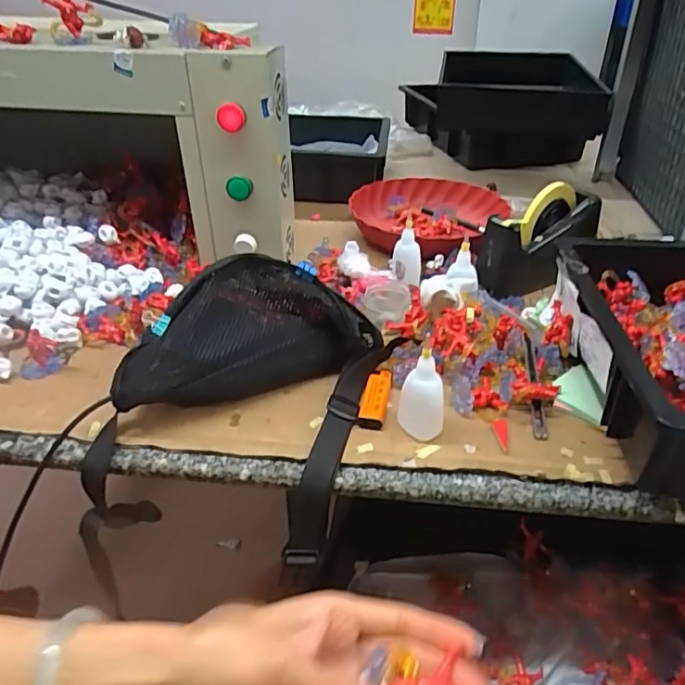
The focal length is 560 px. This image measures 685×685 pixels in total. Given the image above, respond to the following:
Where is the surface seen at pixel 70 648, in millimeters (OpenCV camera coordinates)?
(-148, 168, 315)

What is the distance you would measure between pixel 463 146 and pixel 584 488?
3.204 ft

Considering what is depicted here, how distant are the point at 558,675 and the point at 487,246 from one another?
1.600 feet

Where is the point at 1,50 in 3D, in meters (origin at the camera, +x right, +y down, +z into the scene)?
(-0.387, -0.332, 0.661)

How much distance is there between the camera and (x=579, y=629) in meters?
0.596

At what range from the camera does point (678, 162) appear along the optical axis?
0.844 meters

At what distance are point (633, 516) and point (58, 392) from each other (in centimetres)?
55.7

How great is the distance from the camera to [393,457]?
1.617ft

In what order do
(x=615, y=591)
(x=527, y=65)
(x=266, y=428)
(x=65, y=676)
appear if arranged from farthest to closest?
(x=527, y=65) > (x=615, y=591) > (x=266, y=428) > (x=65, y=676)

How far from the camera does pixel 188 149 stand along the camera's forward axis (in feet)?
2.224

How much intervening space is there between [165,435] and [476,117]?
99.7 centimetres

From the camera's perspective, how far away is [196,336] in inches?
21.34

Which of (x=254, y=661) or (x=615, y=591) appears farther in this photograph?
(x=615, y=591)

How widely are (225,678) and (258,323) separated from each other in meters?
0.338

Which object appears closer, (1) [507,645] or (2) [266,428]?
(2) [266,428]

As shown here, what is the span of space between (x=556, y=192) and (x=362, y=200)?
14.60 inches

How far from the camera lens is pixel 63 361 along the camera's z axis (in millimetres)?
635

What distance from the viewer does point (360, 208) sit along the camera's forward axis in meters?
1.009

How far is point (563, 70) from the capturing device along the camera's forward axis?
1432 mm

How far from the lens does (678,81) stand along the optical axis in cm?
88.2

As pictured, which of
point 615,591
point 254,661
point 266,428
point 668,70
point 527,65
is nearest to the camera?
point 254,661

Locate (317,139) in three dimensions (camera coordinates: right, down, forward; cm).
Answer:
(-5.5, -46.1, 127.7)

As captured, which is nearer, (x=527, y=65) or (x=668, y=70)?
(x=668, y=70)
